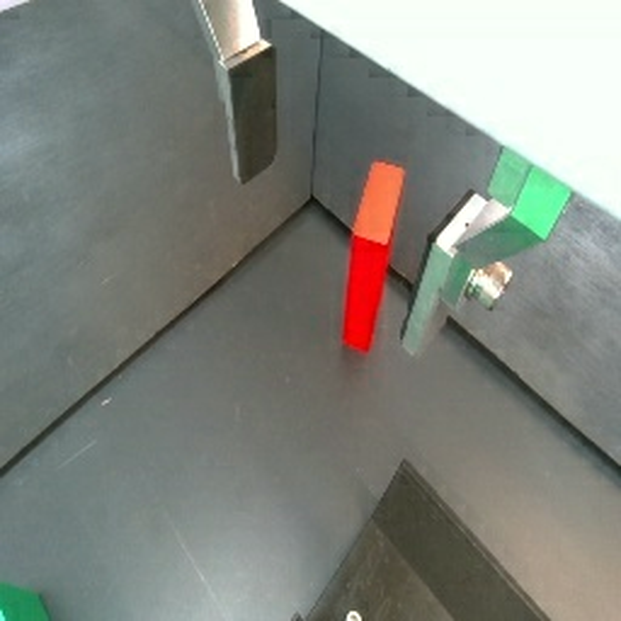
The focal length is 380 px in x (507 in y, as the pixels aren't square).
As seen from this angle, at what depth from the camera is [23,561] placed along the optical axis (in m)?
0.256

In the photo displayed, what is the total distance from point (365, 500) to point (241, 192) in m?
0.234

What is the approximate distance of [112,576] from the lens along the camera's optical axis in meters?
0.251

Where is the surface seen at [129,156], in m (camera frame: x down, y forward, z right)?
(-0.098, 0.313, -0.144)

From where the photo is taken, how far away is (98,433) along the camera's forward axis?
297 mm

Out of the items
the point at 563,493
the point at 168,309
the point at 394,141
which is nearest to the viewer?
the point at 563,493

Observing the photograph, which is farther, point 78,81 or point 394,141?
point 394,141

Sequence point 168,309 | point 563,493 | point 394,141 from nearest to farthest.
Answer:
point 563,493 → point 168,309 → point 394,141

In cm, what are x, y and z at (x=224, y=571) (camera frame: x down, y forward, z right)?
(13.0, 25.3, -5.3)

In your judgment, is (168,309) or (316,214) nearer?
(168,309)

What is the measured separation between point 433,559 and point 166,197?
0.961ft

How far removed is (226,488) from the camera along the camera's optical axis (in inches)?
10.93

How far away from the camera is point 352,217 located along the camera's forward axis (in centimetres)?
38.2

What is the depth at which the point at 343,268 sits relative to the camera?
37.3cm

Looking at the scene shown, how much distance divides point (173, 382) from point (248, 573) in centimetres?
13.1

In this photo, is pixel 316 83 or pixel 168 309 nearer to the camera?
pixel 168 309

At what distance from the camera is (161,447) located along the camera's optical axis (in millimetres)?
292

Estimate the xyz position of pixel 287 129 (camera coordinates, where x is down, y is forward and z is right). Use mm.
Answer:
(-141, 389, -16)

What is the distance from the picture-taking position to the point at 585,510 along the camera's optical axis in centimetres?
26.8

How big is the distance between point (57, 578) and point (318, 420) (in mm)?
196

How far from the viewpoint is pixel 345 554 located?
0.844 ft

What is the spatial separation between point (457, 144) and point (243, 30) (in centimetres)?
27.1

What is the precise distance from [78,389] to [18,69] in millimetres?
183
